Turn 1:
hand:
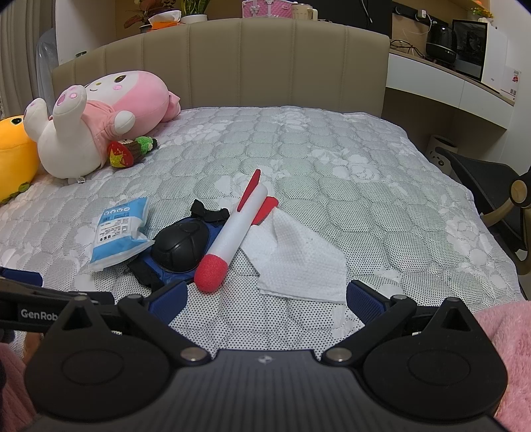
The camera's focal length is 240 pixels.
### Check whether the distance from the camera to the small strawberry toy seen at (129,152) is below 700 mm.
Yes.

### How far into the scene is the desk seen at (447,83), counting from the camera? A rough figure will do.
Roughly 748 mm.

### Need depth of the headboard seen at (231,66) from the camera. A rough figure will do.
Roughly 733 mm.

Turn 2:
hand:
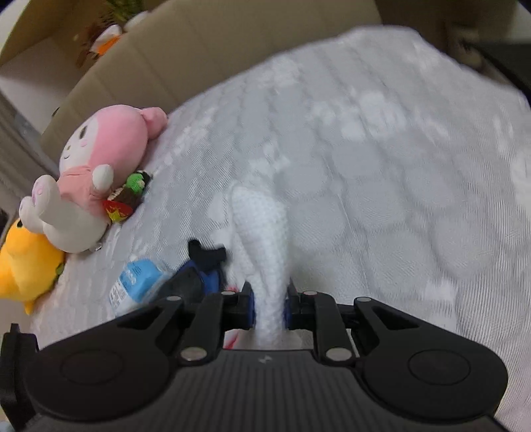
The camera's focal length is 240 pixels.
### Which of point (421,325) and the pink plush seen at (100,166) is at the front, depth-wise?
Point (421,325).

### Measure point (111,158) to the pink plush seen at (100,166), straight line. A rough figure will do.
Roughly 61 mm.

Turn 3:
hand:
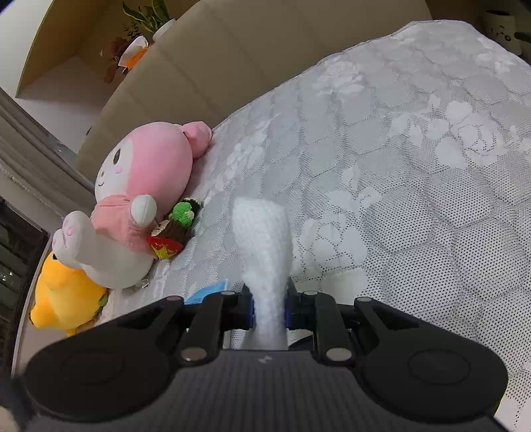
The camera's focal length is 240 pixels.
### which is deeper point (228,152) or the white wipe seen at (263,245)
Point (228,152).

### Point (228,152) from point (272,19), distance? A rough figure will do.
Roughly 378 mm.

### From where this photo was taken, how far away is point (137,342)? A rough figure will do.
Roughly 56 mm.

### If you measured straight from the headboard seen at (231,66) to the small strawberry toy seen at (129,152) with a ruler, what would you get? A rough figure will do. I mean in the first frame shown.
Roughly 516 mm.

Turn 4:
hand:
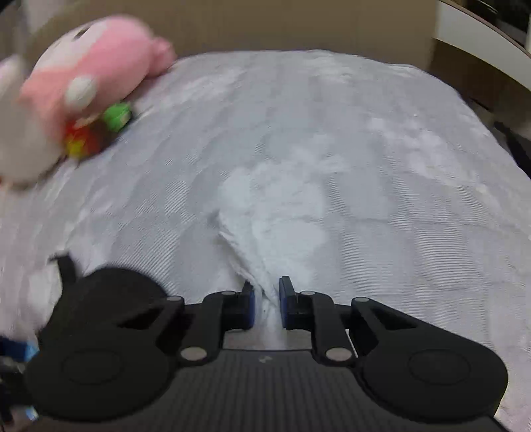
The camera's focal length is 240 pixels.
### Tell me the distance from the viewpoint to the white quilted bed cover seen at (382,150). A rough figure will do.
Roughly 274 mm.

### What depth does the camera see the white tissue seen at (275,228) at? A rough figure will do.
Roughly 212 mm.

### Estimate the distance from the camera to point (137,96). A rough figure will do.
Roughly 398 mm.

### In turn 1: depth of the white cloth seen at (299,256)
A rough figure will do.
Roughly 271 mm.

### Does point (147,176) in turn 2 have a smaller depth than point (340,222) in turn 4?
No.

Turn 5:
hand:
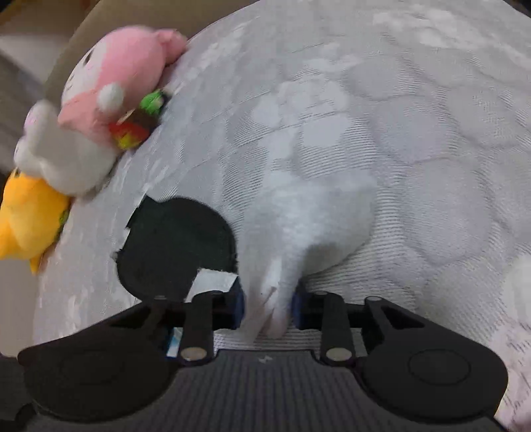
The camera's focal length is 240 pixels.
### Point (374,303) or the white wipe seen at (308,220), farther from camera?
The white wipe seen at (308,220).

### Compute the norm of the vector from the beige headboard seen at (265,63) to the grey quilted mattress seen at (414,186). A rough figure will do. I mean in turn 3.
Roughly 545 mm.

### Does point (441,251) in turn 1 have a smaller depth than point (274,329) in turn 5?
No.

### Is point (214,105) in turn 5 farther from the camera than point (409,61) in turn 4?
No.

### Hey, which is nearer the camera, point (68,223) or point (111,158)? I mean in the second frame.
Point (68,223).

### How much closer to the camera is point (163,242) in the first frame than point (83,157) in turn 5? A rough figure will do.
51 mm.

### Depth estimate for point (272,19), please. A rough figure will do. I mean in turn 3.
Roughly 471 mm.

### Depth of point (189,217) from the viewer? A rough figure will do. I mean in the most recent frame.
Roughly 215 mm.

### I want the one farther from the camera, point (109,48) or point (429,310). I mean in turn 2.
Point (109,48).

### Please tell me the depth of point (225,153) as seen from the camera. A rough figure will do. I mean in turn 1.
Roughly 510 mm.

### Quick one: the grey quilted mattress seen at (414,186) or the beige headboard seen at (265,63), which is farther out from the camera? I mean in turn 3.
The beige headboard.

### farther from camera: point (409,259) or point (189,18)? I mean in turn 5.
Point (189,18).

